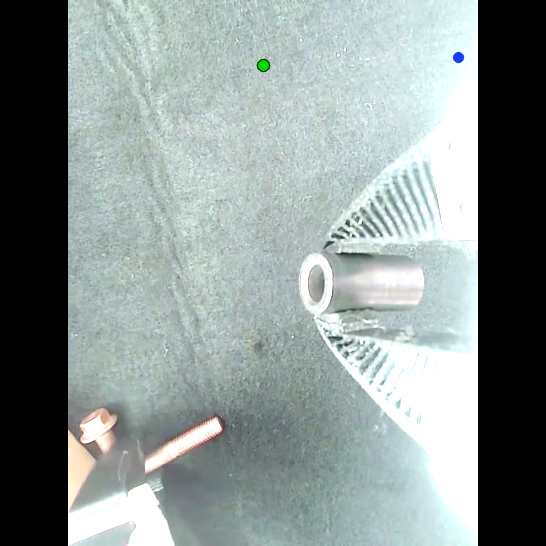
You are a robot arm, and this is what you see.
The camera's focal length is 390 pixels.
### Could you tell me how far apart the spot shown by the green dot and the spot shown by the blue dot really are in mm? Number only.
95

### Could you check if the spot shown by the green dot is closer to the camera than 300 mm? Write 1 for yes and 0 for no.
1

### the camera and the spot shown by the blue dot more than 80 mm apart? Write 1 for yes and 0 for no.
1

